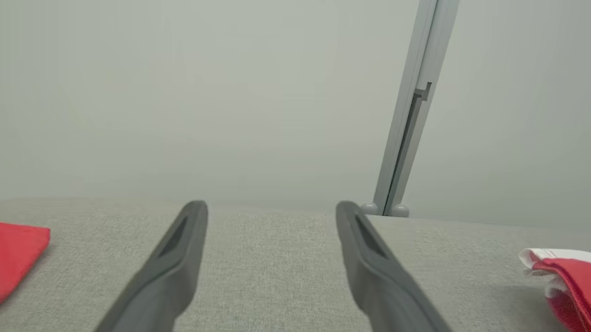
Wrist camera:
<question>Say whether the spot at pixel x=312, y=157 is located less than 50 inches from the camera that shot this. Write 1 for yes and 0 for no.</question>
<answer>1</answer>
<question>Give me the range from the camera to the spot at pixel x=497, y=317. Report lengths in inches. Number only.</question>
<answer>10.8</answer>
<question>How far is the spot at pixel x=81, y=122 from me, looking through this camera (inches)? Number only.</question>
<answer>25.9</answer>
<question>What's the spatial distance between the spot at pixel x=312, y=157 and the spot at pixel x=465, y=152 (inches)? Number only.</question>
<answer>12.6</answer>
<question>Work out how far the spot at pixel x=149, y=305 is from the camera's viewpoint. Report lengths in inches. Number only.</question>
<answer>2.6</answer>
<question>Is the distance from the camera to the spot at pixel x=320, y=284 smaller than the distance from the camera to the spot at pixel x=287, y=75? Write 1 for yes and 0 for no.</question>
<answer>1</answer>
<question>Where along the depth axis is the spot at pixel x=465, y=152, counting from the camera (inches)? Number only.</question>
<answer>28.2</answer>
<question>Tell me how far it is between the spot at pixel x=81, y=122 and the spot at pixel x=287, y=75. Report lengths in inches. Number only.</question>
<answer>16.6</answer>
